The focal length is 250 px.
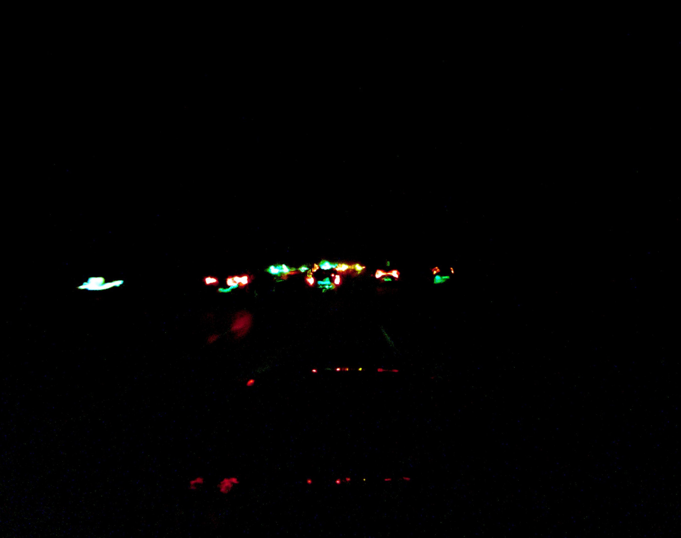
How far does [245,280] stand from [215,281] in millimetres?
969

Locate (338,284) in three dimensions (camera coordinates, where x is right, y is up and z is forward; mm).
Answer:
(-331, -750, 11598)

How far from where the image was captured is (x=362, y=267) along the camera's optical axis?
6806cm

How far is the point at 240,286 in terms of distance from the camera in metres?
8.93

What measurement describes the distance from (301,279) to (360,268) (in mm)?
56723

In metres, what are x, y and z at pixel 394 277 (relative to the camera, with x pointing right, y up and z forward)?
(3.41, -0.67, 17.54)

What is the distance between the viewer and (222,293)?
863 cm

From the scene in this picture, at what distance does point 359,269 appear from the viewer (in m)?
67.9

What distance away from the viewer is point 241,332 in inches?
231

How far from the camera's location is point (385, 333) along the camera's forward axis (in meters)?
5.52

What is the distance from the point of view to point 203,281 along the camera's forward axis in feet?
28.3

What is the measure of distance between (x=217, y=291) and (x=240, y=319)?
2068 mm

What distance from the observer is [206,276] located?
864 centimetres

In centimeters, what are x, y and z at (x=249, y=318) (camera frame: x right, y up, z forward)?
(-274, -145, 729)

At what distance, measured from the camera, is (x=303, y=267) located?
37.4ft
